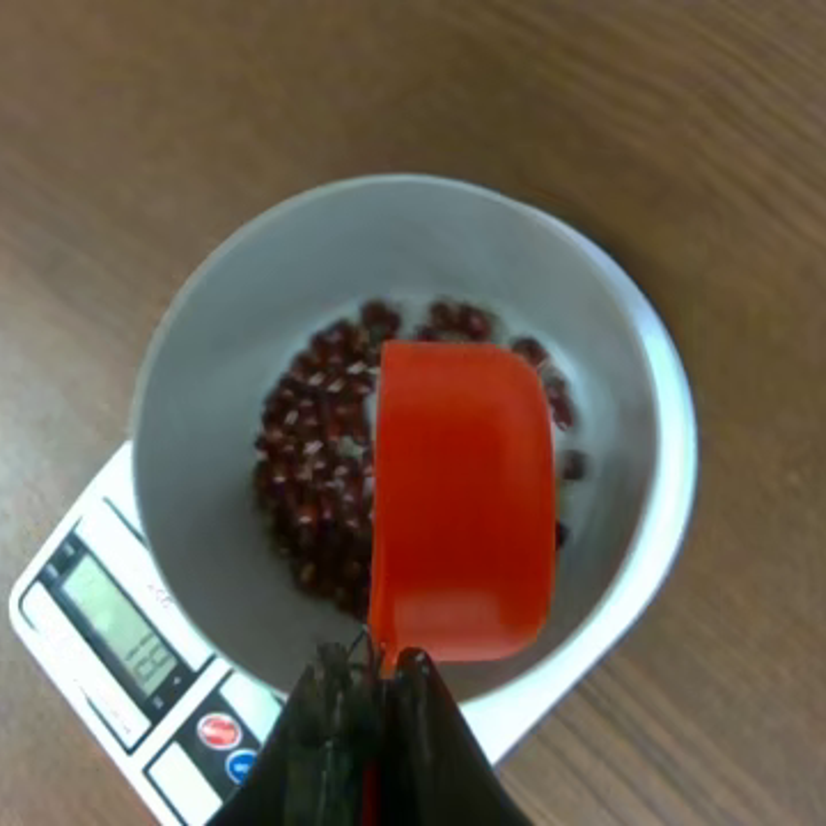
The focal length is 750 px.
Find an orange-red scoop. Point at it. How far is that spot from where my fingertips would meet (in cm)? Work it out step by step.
Where the fingertips would meet: pixel (381, 685), depth ≈ 9.5 cm
Orange-red scoop: pixel (464, 434), depth ≈ 10.9 cm
Ahead = object depth − fingertip depth = 10.9 − 9.5 = 1.4 cm
Right of the fingertips ≈ 1.2 cm
Down from the fingertips ≈ -3.2 cm
Distance = √(ahead² + right² + down²) = √(1.4² + 1.2² + (-3.2)²) = 3.7 cm
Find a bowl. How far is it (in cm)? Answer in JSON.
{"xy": [407, 239], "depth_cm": 18.9}
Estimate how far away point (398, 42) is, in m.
0.274
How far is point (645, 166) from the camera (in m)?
0.243
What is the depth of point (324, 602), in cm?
19.1
